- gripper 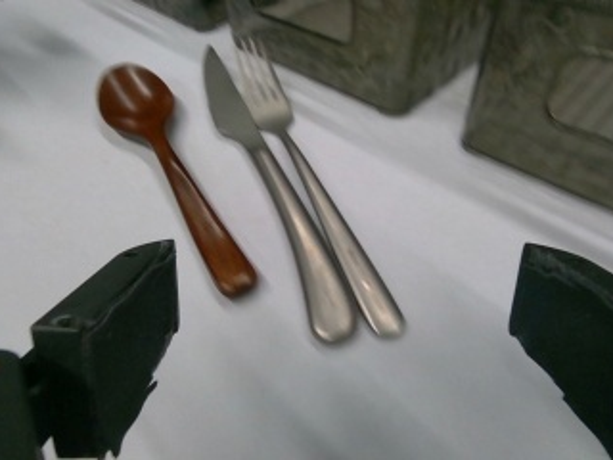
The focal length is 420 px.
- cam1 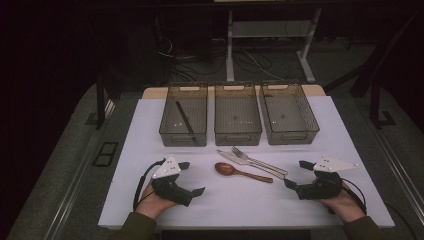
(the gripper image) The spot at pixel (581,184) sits 17.9 cm from the camera.
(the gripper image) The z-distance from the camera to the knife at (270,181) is 19.7 cm.
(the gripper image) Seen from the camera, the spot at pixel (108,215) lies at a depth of 19.4 cm.
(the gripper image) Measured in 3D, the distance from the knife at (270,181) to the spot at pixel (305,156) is 2.7 cm.
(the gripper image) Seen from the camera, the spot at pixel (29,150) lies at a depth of 23.3 cm.
